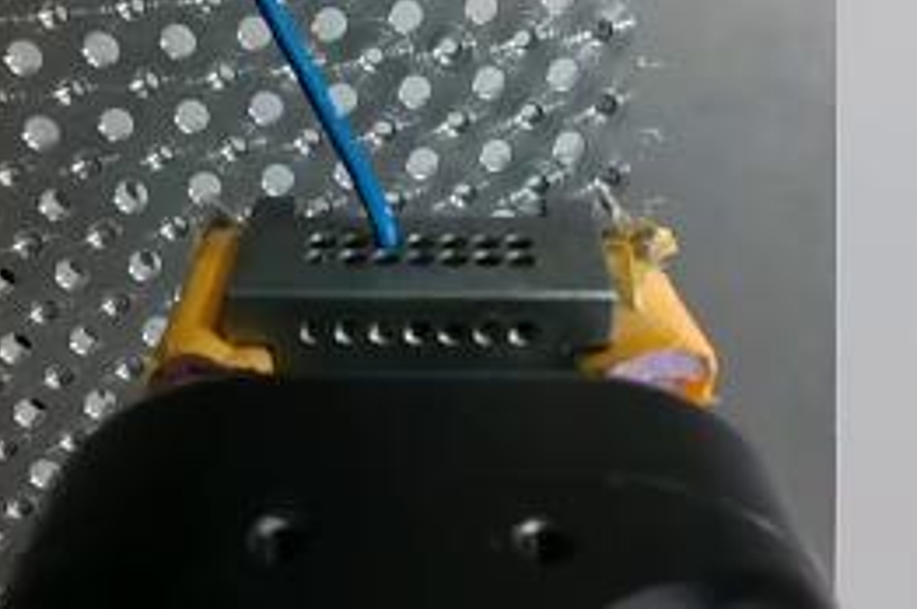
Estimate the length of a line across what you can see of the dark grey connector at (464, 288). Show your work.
True size ≈ 4.4 cm
Endpoints: (225, 283), (614, 292)
Size in the image = √((614 - 225)² + (292 - 283)²) = 389 px
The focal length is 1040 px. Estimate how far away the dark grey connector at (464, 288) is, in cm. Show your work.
Depth = focal length × true size / size in the image = 1040 × 4.4 / 389 = 11.8 cm
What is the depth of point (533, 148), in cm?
28.8
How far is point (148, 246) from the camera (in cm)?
29.2
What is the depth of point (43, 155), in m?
0.284
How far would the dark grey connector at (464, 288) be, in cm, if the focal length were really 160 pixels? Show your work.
Depth = focal length × true size / size in the image = 160 × 4.4 / 389 = 1.8 cm
